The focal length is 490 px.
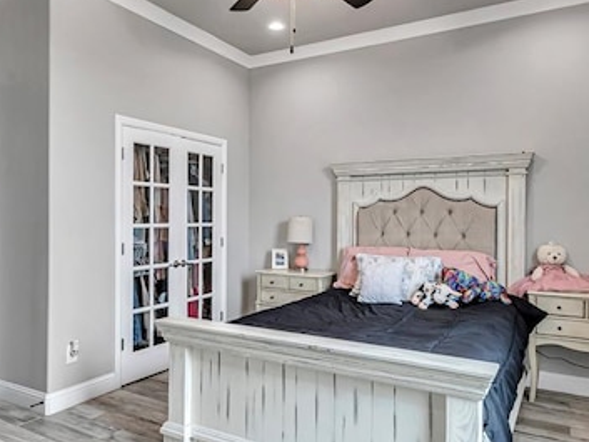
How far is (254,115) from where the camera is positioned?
508cm

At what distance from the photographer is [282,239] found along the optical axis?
4888 mm

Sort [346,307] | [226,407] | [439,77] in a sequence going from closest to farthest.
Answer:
[226,407]
[346,307]
[439,77]

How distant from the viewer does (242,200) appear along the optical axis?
16.5ft

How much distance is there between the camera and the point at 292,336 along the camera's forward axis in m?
2.25

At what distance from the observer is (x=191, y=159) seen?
4.37 m

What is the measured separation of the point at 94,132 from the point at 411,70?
8.59ft

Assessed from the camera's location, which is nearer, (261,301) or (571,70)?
(571,70)

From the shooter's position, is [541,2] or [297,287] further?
[297,287]

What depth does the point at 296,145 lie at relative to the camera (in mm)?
4821

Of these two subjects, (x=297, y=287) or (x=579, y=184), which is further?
(x=297, y=287)

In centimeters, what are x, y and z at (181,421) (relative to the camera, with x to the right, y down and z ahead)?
(-58, 102, 252)

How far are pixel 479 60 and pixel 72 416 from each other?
3915mm

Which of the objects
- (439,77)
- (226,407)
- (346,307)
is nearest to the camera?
(226,407)

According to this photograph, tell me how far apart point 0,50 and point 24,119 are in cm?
58

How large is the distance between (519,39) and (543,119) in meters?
0.65

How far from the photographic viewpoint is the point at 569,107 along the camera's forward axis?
3.59 meters

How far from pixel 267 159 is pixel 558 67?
8.76 feet

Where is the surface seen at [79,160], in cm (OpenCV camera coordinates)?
(-148, -41, 337)

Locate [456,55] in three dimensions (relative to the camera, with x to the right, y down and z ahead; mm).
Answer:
(1329, -1357, 4001)

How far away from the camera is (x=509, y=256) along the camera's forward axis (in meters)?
3.72

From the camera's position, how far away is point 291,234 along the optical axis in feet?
15.0

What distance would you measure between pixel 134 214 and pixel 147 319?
2.81 ft
